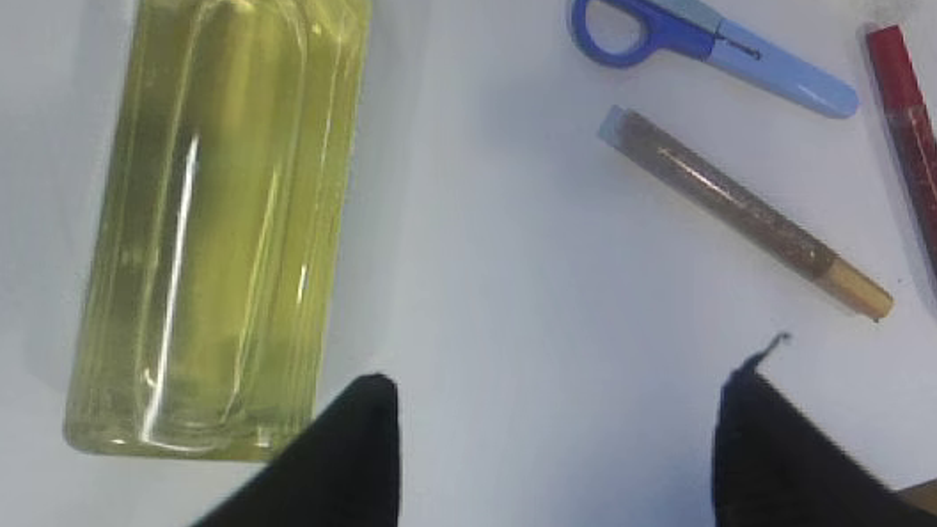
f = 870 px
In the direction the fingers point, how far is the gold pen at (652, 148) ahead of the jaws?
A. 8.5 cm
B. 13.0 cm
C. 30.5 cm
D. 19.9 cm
D
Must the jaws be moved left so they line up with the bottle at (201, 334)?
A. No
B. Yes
B
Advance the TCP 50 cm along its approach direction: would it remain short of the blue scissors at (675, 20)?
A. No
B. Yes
A
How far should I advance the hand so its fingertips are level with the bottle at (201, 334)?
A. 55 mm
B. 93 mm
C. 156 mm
B
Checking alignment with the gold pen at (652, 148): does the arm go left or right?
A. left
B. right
B
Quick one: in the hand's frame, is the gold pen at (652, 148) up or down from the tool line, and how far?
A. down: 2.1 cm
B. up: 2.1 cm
A
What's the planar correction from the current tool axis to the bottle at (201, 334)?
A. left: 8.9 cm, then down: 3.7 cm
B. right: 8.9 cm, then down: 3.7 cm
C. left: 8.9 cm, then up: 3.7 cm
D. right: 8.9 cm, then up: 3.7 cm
A
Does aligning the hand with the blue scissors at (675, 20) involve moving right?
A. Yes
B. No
A
